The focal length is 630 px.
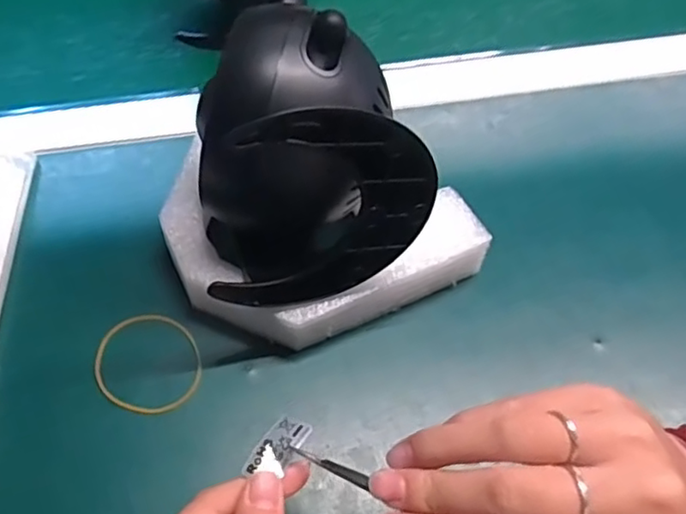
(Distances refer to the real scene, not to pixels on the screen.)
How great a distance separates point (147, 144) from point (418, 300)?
0.697ft

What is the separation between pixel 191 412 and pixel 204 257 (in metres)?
0.085

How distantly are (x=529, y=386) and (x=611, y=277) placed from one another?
0.314ft

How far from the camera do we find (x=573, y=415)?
22.5cm

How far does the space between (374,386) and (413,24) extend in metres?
0.322

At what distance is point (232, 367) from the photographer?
348 mm

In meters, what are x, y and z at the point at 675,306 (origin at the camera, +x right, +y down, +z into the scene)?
(0.192, 0.029, 0.393)

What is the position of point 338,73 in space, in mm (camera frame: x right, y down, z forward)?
(-3, -84, 293)

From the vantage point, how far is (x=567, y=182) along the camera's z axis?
1.460 ft

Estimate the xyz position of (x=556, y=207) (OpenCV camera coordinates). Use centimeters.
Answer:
(13.7, -3.2, 43.1)

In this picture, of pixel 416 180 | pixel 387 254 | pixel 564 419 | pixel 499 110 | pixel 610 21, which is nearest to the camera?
pixel 564 419

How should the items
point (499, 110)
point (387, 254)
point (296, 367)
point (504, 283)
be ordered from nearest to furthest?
1. point (387, 254)
2. point (296, 367)
3. point (504, 283)
4. point (499, 110)

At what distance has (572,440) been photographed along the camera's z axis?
0.707ft

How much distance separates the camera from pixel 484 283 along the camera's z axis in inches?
15.44

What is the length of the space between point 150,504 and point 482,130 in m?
0.325

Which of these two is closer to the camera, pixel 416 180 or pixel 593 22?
pixel 416 180

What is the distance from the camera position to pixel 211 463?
1.052 ft

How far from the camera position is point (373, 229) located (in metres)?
0.303

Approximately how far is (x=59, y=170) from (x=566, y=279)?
33.7 cm

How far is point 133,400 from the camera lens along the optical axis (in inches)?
12.99

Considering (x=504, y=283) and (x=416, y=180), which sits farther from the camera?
(x=504, y=283)

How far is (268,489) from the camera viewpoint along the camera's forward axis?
23.8 centimetres
